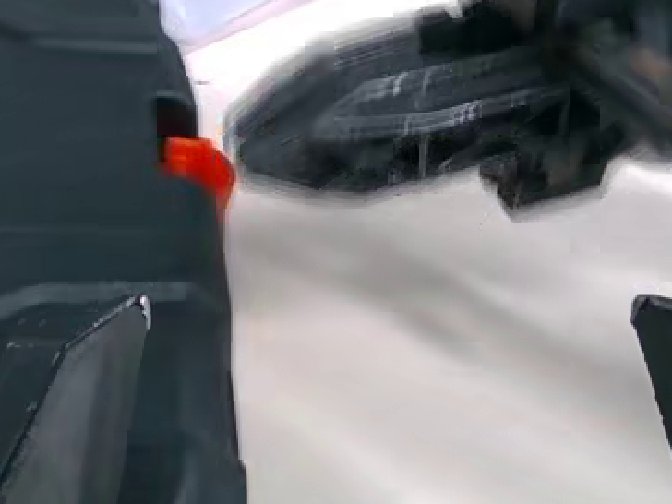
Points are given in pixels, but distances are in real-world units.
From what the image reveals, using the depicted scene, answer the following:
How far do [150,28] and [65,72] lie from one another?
4.1 centimetres

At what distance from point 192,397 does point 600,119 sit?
11.4cm

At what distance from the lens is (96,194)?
147 millimetres

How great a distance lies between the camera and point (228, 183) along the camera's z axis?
0.179 metres

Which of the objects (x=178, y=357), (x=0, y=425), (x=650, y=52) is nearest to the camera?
(x=0, y=425)

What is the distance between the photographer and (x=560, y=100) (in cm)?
16.5

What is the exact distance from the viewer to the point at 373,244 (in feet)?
0.837

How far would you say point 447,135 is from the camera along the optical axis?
0.159 m

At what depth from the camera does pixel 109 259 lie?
132mm

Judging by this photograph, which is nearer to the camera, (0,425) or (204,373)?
(0,425)

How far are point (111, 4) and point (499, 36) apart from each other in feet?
0.396

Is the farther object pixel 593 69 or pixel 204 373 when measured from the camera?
pixel 593 69

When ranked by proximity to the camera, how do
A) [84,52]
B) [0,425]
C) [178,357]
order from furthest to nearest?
[84,52]
[178,357]
[0,425]

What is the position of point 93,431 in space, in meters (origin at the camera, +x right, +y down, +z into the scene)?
(-0.027, 0.020, 0.079)

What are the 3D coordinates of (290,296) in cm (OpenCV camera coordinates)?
(-1.4, 1.4, 22.6)

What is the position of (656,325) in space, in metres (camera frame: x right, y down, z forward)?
(0.044, 0.010, 0.099)

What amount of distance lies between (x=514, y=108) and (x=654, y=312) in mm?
74

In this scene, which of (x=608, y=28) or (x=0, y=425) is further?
(x=608, y=28)

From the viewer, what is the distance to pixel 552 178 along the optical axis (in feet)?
0.611

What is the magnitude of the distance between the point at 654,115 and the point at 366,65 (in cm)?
6.1

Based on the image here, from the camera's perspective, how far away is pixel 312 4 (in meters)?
0.428

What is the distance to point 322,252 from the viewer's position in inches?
9.72

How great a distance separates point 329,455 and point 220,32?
251 mm
